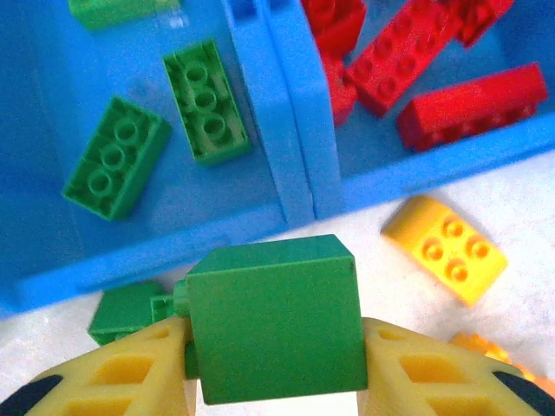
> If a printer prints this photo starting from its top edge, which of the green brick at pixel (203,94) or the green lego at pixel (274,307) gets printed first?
The green brick.
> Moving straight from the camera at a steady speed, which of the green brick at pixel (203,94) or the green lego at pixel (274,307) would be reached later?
The green brick.
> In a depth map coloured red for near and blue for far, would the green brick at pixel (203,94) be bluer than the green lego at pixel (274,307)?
Yes.
